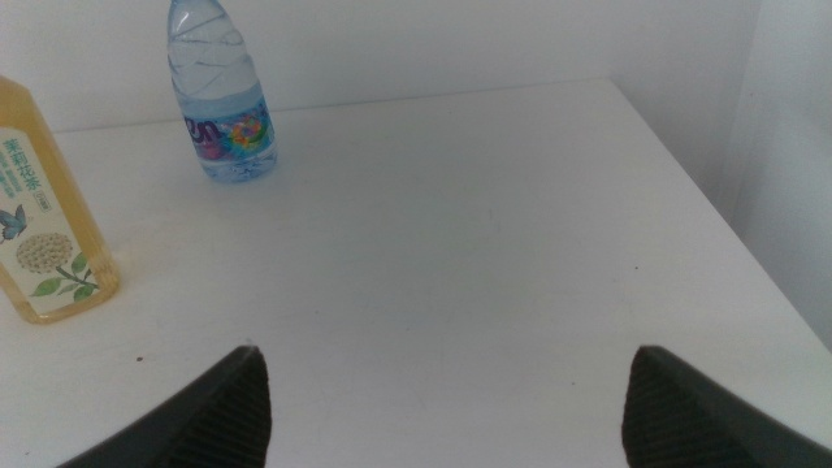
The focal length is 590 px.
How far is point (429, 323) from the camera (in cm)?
33.7
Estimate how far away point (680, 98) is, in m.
0.630
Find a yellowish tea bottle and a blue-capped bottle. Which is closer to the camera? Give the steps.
Yellowish tea bottle: pixel (59, 273), depth ≈ 35.6 cm
Blue-capped bottle: pixel (217, 90), depth ≈ 45.3 cm
Compare the depths: 35.6 < 45.3
Answer: yellowish tea bottle
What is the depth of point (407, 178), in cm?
47.9
